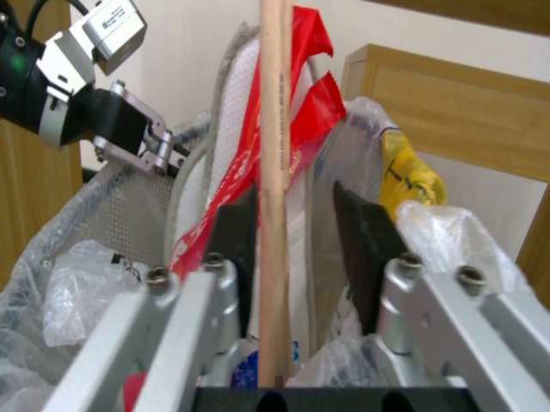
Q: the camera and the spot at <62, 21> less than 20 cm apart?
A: nope
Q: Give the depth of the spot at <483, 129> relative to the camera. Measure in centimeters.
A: The spot at <483, 129> is at a depth of 35.7 cm.
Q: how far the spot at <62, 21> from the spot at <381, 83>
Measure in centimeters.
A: The spot at <381, 83> lies at a distance from the spot at <62, 21> of about 66.3 cm.
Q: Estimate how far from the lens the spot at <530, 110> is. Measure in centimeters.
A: The spot at <530, 110> has a depth from the camera of 34.4 cm.
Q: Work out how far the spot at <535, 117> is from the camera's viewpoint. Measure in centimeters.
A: Along the camera's viewing axis, the spot at <535, 117> is 34.4 cm out.
